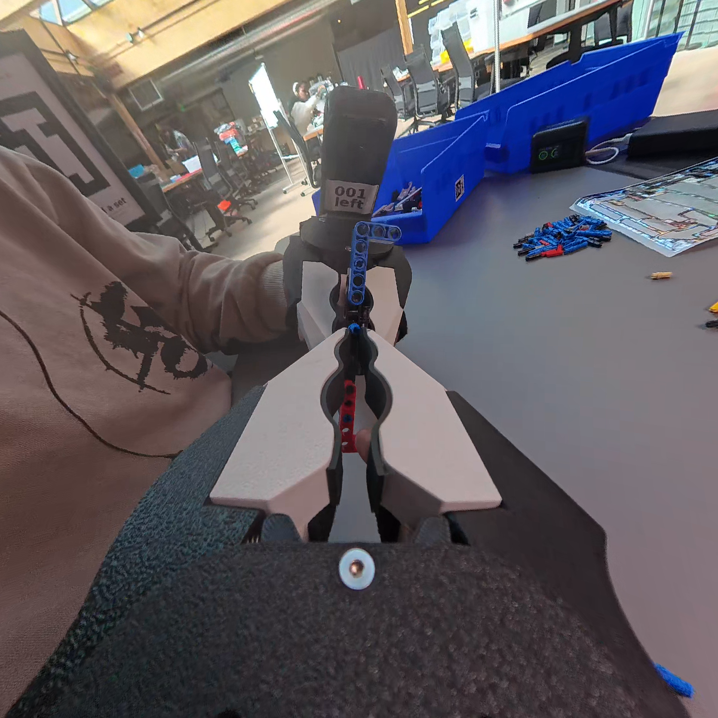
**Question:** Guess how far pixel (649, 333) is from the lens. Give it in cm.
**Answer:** 22.9 centimetres, roughly.

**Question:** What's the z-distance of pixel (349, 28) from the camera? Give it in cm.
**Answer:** I'd say 477.2 centimetres.

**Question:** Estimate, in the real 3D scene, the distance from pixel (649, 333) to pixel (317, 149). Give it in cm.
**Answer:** Around 320.9 centimetres.

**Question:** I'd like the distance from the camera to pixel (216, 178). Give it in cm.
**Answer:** Its depth is about 410.9 centimetres.

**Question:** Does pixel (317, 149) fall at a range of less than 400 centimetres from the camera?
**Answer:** Yep

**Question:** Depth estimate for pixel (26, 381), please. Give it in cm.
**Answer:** It's roughly 19.8 centimetres from the lens.

